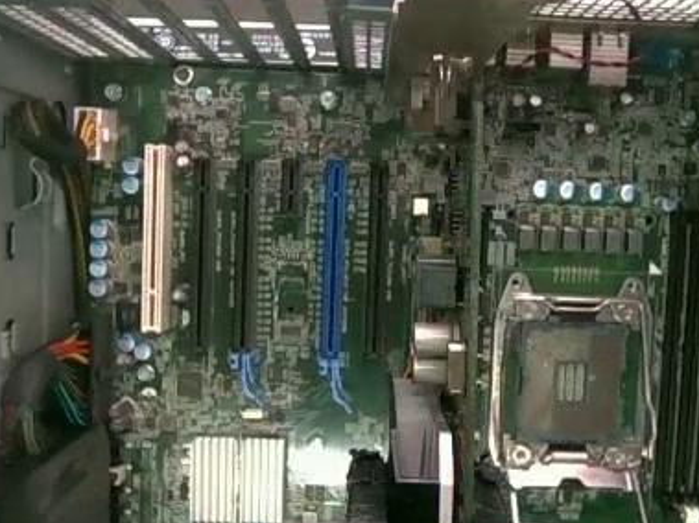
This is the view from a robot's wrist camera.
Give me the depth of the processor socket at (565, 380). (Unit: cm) around 34.4 centimetres
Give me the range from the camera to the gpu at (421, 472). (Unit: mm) around 132 millimetres
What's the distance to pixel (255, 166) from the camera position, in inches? around 13.3 inches
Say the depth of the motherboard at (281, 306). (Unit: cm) around 34.8 centimetres
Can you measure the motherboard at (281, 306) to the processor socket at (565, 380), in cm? around 14.1 centimetres
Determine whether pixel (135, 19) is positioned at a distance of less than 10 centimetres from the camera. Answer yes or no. no
